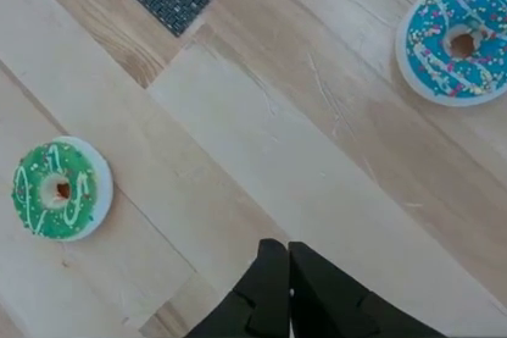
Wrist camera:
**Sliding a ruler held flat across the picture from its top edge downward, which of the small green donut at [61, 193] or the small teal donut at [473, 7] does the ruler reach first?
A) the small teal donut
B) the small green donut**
A) the small teal donut

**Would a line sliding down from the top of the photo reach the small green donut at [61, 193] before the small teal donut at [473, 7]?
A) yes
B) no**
B) no

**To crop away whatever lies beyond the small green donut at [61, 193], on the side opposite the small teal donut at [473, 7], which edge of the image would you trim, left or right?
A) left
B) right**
A) left

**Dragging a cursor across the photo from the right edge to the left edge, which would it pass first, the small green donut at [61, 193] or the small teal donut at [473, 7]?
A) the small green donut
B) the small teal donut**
B) the small teal donut

